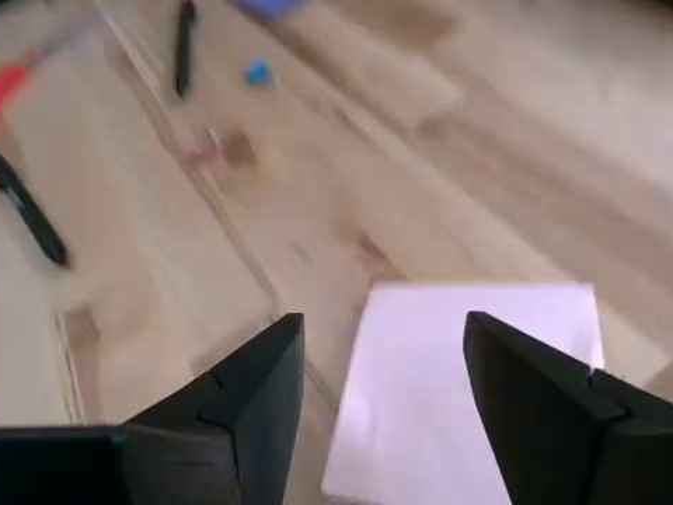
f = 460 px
Question: The surface at (188, 46) is how far from the camera? In inches, please. Answer in JSON.
Answer: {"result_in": 13.1}

Question: Camera-wise, the surface at (456, 160) or the surface at (86, 76), which is closer? Answer in JSON.
Answer: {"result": "surface at (456, 160)"}

Question: Which has the larger depth value, the surface at (534, 251) or the surface at (76, 131)? Answer in JSON.
Answer: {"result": "surface at (76, 131)"}

Question: checking depth order, the surface at (145, 63) or the surface at (445, 37) nearer the camera? Answer in JSON.
Answer: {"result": "surface at (445, 37)"}

Question: Tell me how far it is between the surface at (534, 251) and the surface at (76, 131). In inches, please. Answer in JSON.
Answer: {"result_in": 12.2}

Question: distance from the surface at (445, 37) to the surface at (86, 76)? In inches, please. Answer in JSON.
Answer: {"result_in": 11.2}

